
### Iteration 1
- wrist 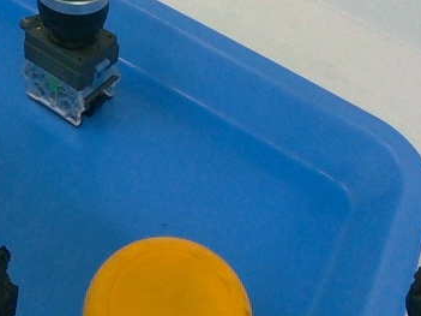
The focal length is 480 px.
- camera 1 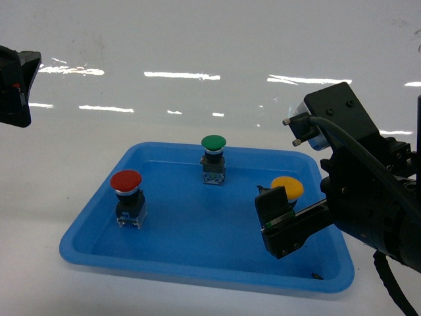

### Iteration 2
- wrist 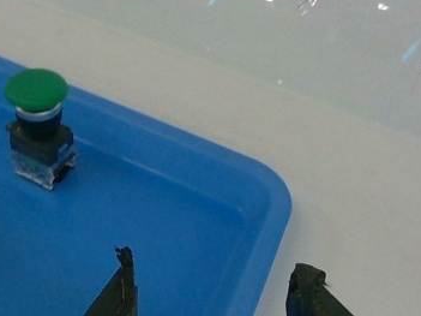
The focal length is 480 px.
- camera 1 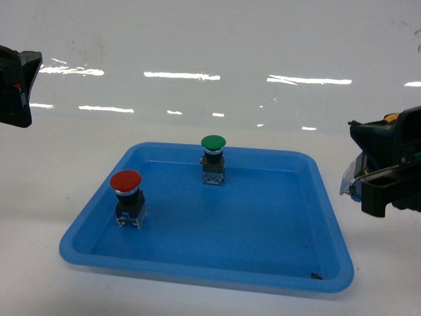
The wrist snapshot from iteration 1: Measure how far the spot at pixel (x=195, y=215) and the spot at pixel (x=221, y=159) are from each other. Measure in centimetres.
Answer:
approximately 3.6 centimeters
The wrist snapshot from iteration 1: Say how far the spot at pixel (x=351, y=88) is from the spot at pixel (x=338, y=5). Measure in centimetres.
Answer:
approximately 9.4 centimeters
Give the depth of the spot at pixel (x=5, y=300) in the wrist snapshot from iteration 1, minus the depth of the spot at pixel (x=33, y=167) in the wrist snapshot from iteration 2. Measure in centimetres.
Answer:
-22.1 centimeters
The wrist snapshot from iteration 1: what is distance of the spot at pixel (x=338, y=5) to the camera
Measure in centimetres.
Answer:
approximately 36.5 centimeters
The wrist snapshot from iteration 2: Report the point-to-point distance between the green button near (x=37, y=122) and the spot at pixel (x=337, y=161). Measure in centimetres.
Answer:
approximately 24.4 centimeters
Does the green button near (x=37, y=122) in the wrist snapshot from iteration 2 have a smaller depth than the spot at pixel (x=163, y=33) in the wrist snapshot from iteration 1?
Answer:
no
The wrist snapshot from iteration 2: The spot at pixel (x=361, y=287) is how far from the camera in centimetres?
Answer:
approximately 31.9 centimeters
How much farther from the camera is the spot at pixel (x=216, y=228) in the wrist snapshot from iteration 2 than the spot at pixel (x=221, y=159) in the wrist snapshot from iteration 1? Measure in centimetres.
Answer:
9.3 centimeters
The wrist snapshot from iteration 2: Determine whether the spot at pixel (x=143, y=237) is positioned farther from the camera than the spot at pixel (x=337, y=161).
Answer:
no
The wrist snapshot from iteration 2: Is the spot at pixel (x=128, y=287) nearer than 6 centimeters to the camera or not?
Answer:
no
